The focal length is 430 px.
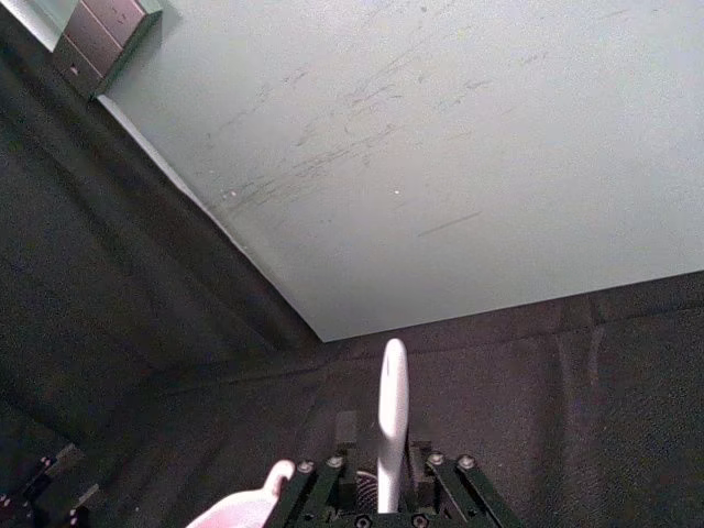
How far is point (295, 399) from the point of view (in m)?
0.500

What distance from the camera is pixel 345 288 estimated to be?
37.27 inches

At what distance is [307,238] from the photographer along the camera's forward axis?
0.893m

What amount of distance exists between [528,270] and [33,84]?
37.51 inches

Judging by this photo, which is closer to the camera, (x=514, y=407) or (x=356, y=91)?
(x=514, y=407)

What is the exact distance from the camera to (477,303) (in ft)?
2.744

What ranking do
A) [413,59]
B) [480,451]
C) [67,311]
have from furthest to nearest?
1. [67,311]
2. [413,59]
3. [480,451]

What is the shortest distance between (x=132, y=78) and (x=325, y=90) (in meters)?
0.389

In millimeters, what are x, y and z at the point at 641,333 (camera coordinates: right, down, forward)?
(205, 49, 304)

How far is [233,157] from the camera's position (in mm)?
828

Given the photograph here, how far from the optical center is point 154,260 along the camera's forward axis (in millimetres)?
915

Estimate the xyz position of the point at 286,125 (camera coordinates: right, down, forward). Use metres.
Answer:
(-0.110, -0.236, 0.735)

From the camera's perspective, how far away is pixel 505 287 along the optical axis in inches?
31.12

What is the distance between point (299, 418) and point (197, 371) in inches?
14.27

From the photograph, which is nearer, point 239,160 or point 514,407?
point 514,407

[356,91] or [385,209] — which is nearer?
[356,91]

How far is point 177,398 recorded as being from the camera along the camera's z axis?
0.718 metres

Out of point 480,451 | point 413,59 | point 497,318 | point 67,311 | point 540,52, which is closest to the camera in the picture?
point 480,451

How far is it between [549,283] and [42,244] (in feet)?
3.057

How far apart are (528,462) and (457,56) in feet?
1.632

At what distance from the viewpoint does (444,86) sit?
602 millimetres

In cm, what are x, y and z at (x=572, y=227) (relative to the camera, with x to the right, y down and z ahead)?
(34.3, -5.8, 66.9)

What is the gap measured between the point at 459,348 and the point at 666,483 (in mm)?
186
